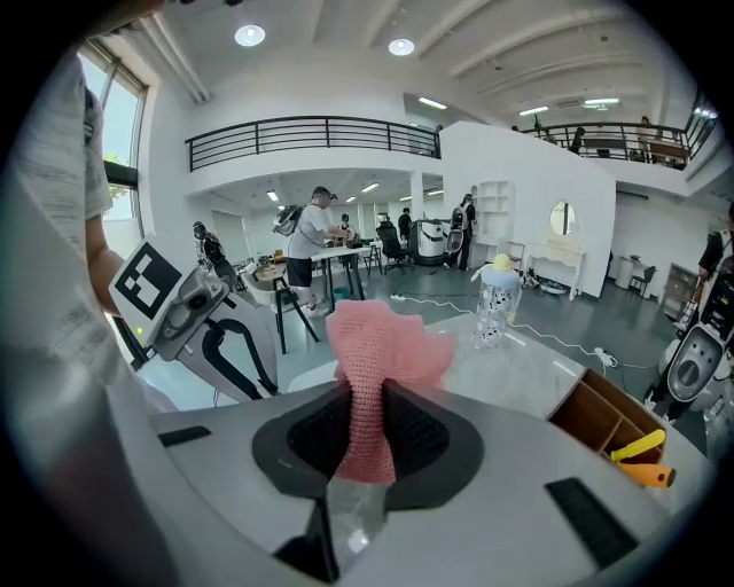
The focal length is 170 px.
Query: Let me know the depth of the spot at <283, 294>. [metres] No need to be exact. Return JSON.
Result: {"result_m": 1.4}
Query: Which one is closer up, the spot at <470, 326> or the spot at <506, 396>? Return JSON.
Result: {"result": "spot at <506, 396>"}
Query: distance camera the spot at <332, 302>
[metres] No need to be exact. Return JSON.
Result: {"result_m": 2.1}
Query: Give the depth of the pink cloth @ <385, 345> relative to the camera. [metres] No need to be exact. Return JSON.
Result: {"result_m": 0.1}
